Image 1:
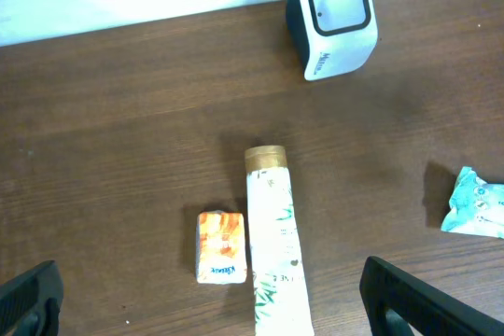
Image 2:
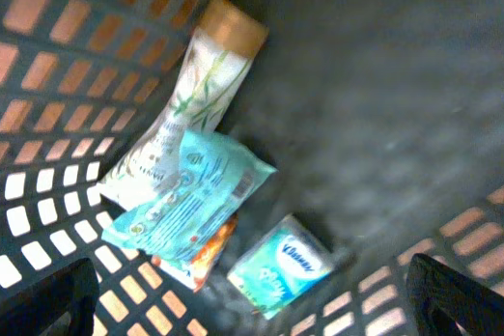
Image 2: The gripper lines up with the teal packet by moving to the left.
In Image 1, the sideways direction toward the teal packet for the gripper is right.
